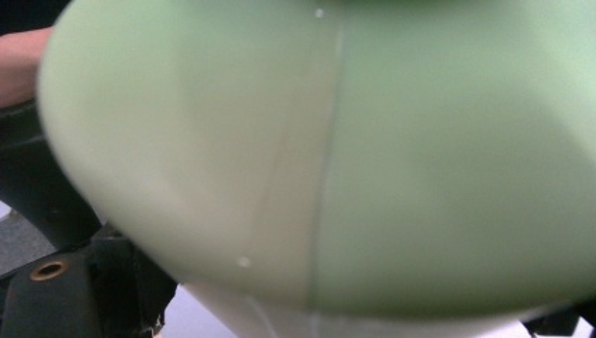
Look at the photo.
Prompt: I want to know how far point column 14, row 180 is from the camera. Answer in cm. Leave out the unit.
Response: 29.8

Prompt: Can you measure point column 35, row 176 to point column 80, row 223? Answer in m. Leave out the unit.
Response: 0.089

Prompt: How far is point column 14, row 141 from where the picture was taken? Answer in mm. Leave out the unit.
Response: 269

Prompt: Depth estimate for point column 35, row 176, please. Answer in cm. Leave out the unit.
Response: 30.3

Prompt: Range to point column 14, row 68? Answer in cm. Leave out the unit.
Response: 24.8

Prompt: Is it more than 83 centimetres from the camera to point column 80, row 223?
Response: no

